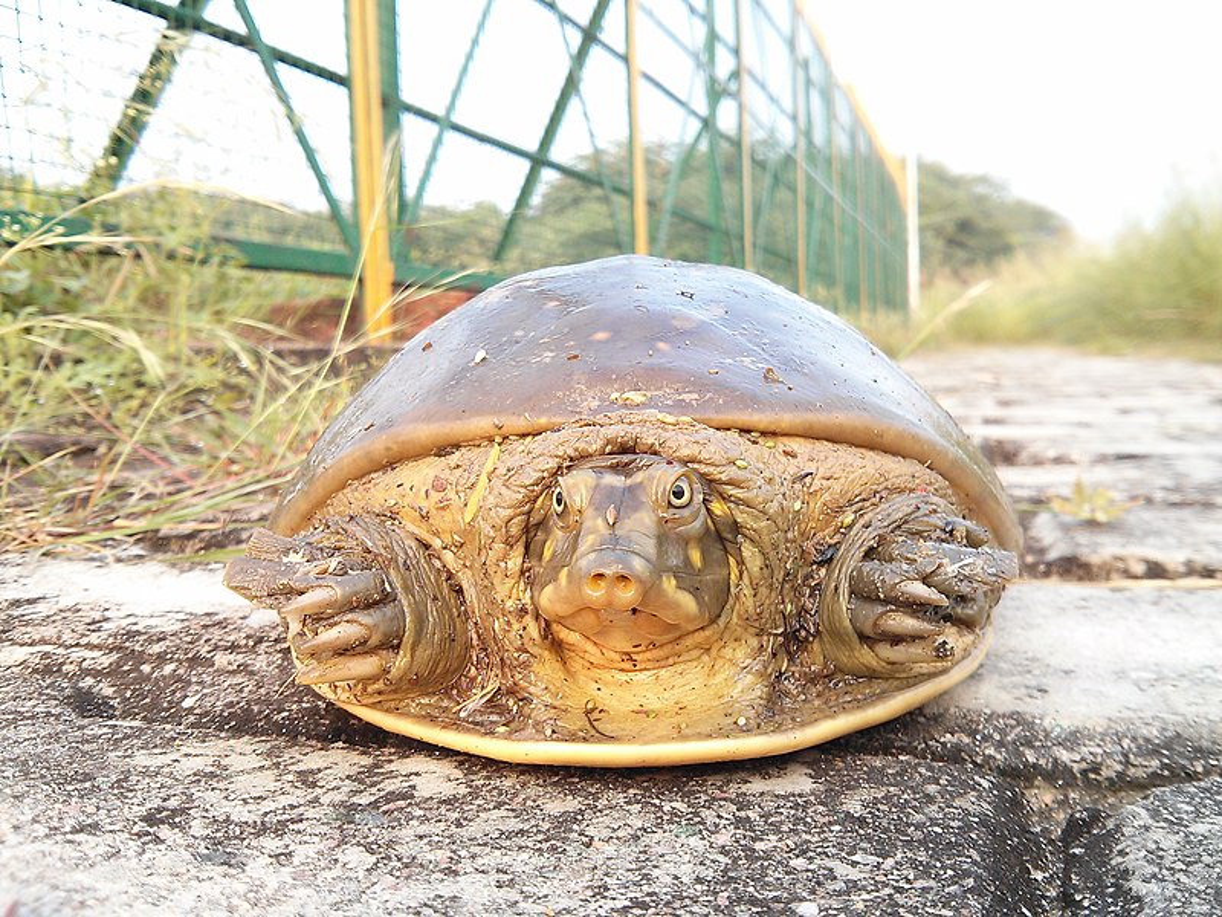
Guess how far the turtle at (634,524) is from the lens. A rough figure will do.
Looks like 29 cm.
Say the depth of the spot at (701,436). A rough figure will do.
Approximately 32 cm.
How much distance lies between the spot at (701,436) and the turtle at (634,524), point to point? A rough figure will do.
They're about 3 cm apart.
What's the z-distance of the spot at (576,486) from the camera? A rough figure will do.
Approximately 30 cm.
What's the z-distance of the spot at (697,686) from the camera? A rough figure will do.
Somewhere near 32 cm.
